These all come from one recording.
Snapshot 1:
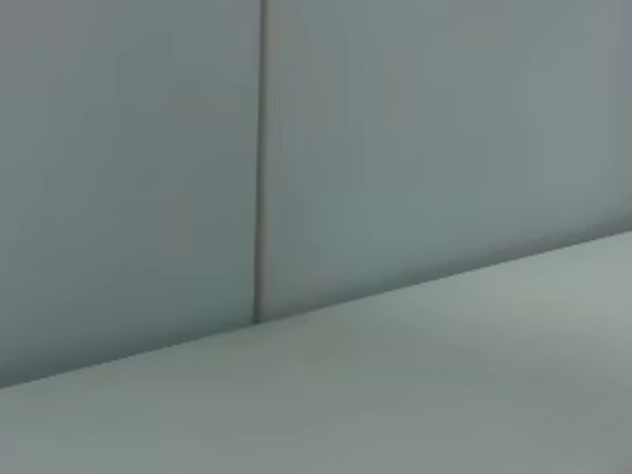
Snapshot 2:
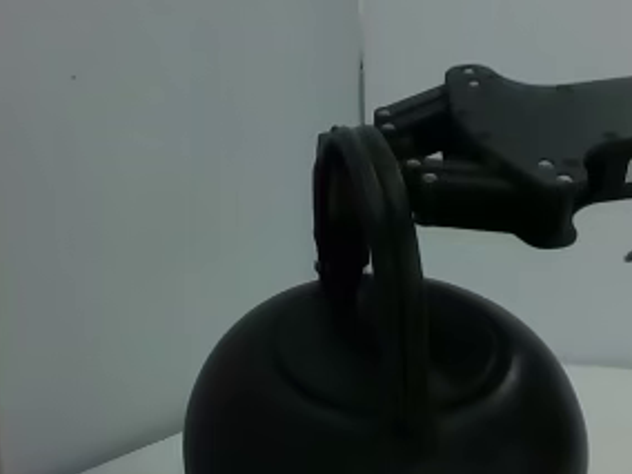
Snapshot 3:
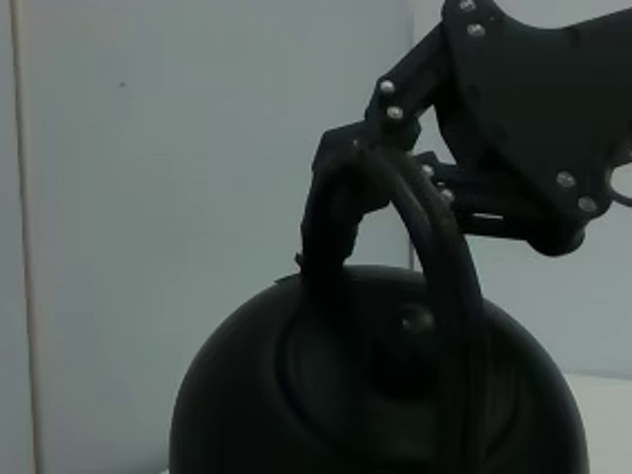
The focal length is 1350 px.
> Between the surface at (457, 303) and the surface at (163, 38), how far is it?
39.3 centimetres
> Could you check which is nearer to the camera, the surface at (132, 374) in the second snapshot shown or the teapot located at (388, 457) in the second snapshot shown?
The teapot located at (388, 457) in the second snapshot shown
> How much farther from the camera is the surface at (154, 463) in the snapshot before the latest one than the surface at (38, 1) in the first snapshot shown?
20.4 centimetres
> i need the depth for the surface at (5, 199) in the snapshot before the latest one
66.1 centimetres
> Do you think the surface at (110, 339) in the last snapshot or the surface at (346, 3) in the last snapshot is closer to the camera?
The surface at (110, 339) in the last snapshot
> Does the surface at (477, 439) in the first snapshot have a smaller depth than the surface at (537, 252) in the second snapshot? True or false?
True
